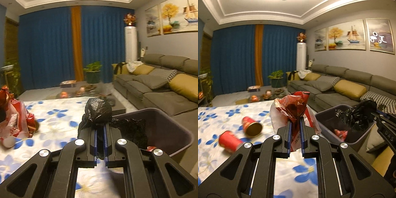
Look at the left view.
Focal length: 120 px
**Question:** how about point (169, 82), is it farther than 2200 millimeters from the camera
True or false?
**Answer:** False.

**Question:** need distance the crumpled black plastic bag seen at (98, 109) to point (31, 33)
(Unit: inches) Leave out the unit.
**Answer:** 145.0

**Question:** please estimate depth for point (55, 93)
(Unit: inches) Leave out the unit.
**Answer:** 108.4

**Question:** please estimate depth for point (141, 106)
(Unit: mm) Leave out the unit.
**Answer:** 1606

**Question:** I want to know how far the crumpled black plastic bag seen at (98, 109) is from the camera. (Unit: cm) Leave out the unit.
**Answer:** 10.8

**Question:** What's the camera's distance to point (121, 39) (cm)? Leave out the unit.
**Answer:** 314.1

